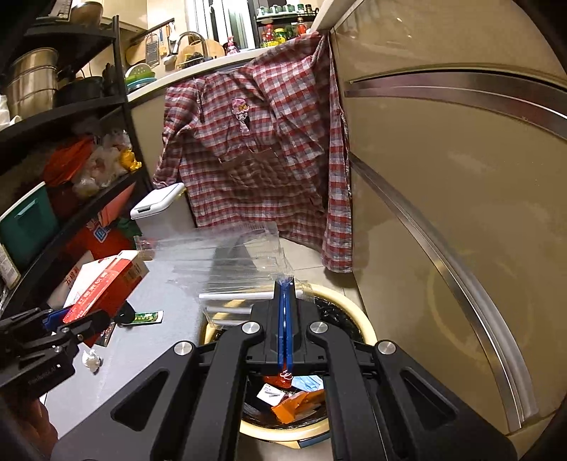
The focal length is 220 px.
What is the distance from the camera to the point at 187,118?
731 millimetres

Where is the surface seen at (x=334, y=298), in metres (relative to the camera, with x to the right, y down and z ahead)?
(0.087, 0.112, 0.353)

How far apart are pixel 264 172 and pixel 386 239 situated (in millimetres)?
580

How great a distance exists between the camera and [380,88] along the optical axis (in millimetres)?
250

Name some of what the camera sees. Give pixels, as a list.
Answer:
- clear plastic wrapper (227, 255)

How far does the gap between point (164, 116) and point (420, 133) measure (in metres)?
0.927

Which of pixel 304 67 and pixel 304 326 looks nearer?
pixel 304 326

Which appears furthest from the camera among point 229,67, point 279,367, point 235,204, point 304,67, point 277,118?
point 235,204

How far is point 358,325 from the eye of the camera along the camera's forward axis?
0.307 m

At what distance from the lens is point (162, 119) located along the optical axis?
28.84 inches

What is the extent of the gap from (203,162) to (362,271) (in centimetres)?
76.1

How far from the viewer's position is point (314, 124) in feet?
1.719

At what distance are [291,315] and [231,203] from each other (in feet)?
3.082

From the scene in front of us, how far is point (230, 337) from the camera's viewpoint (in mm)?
73

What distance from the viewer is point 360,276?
558 mm

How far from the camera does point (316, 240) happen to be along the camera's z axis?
859 mm

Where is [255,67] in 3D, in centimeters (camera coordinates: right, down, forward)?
(-9.1, -53.2, 55.1)

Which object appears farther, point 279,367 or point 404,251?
point 404,251
